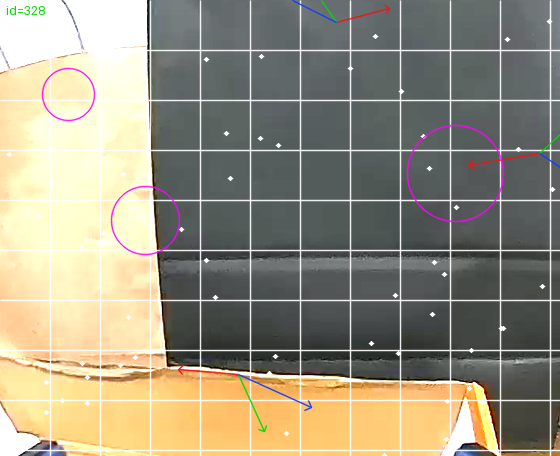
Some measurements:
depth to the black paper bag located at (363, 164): 33 cm
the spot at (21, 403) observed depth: 36 cm
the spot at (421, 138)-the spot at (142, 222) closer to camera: The spot at (421, 138)
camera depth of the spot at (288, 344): 35 cm
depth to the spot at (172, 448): 34 cm
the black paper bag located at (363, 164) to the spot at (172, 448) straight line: 21 cm
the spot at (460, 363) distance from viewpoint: 34 cm
